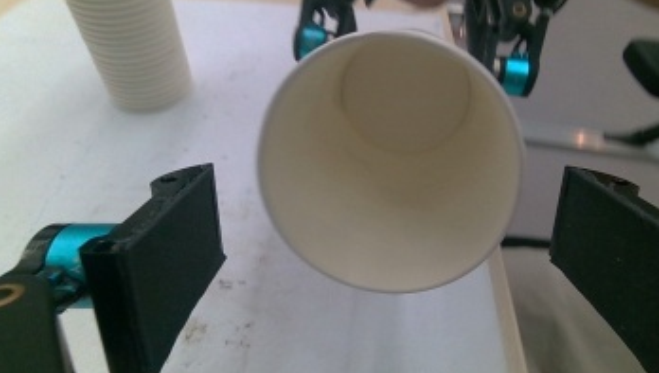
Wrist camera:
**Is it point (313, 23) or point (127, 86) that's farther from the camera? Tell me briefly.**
That would be point (127, 86).

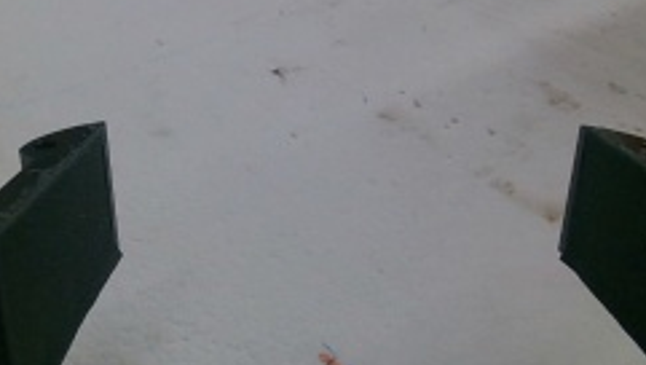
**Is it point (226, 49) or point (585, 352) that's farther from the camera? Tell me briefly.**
That would be point (226, 49).

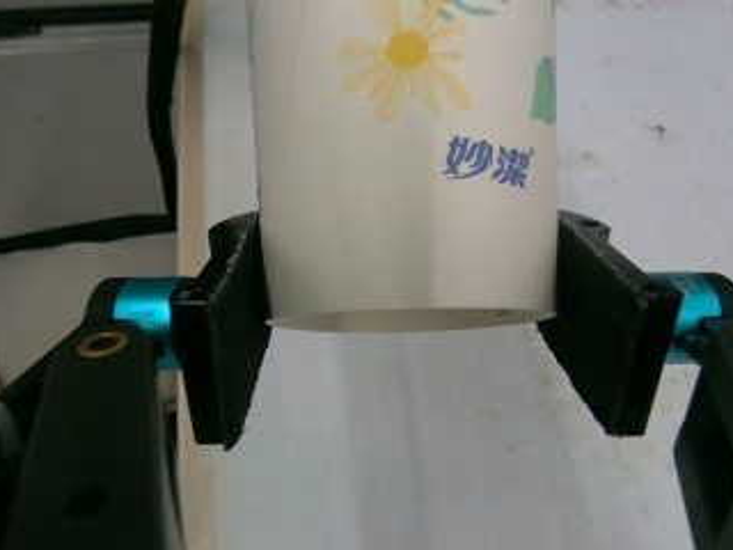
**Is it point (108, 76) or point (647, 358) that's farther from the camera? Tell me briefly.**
That would be point (108, 76).

